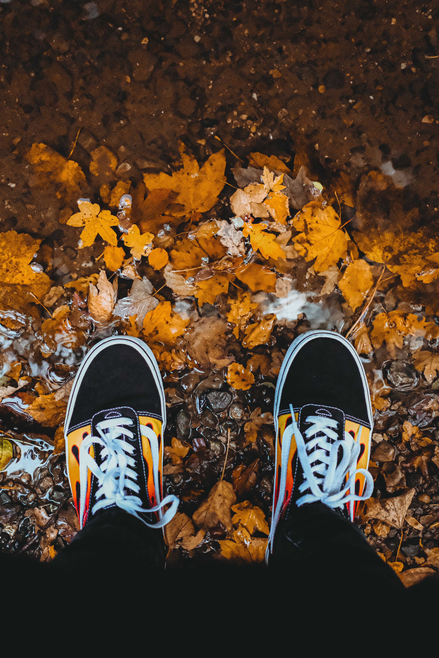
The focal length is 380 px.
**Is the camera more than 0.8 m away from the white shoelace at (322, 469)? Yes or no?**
No.

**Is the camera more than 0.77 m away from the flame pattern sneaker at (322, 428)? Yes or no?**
No.

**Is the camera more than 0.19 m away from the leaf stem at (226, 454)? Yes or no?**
Yes.

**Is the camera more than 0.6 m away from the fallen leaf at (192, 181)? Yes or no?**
No.

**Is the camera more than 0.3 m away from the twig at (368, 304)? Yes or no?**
Yes.

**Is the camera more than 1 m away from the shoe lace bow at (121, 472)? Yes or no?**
No.

